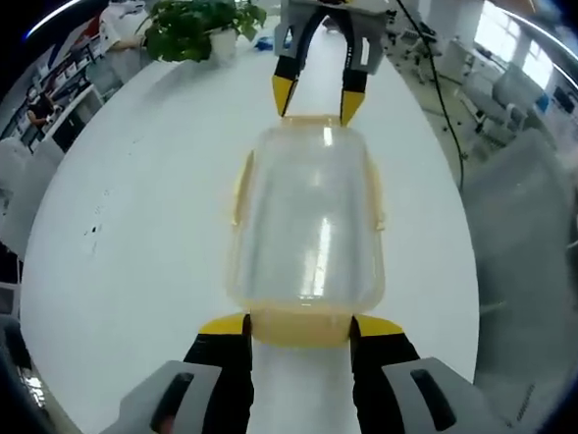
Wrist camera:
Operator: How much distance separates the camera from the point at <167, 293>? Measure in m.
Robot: About 0.196 m
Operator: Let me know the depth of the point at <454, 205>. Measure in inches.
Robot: About 8.8 in
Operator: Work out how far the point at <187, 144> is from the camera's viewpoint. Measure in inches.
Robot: About 12.0 in
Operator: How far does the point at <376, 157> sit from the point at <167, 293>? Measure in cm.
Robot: About 32.0 cm
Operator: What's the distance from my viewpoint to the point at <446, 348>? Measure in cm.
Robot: About 14.5 cm
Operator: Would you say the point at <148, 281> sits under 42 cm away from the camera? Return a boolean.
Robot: True
